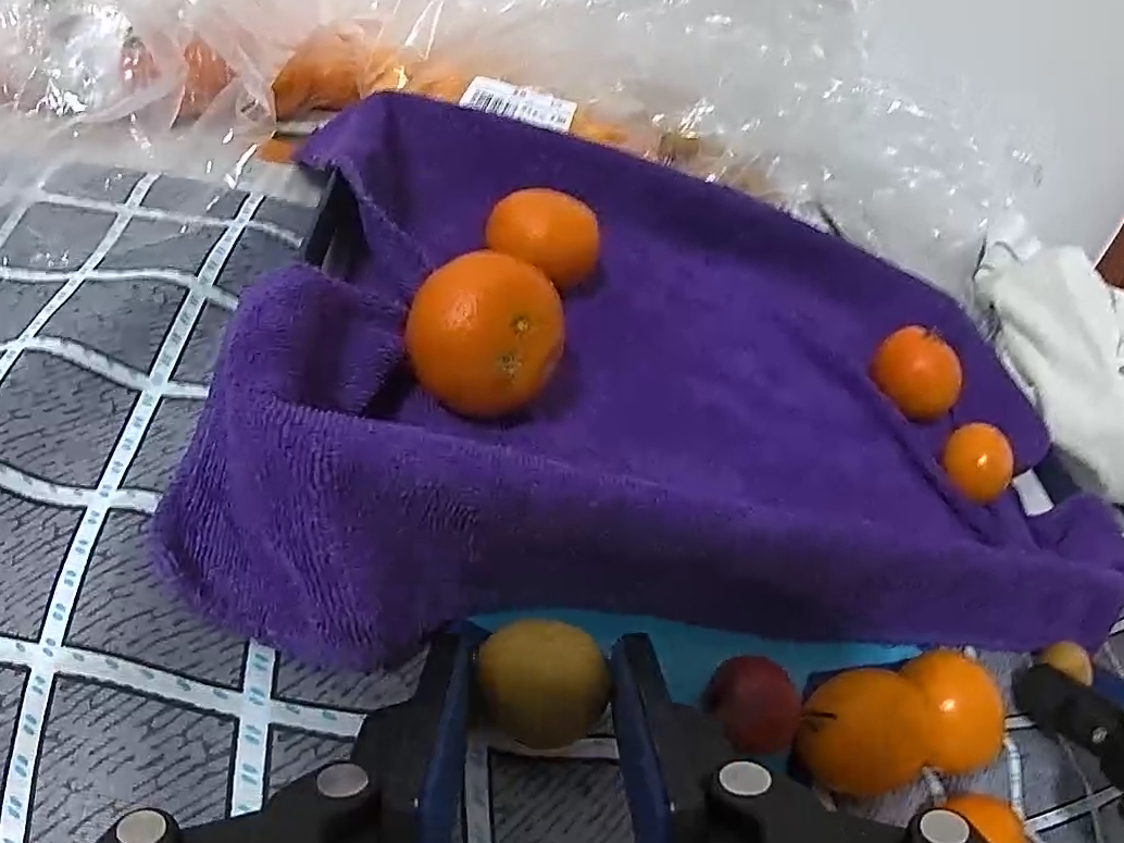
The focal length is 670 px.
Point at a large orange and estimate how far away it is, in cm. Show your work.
Position in the image: (486, 319)
Edge pixels: (448, 405), (520, 260)
Size in pixels = sqrt((520 - 448)^2 + (405 - 260)^2) = 162 px
Physical size ≈ 4.0 cm
Depth = focal length * physical size / size in pixels = 670 * 4.0 / 162 = 16.5 cm
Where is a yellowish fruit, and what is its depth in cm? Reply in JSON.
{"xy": [540, 672], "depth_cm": 11.4}
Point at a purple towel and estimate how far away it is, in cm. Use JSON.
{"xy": [710, 461], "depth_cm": 19.5}
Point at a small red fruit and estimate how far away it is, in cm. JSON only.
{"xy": [752, 697], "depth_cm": 12.9}
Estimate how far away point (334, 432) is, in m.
0.11
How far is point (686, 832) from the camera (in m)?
0.07
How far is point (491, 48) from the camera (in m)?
0.31
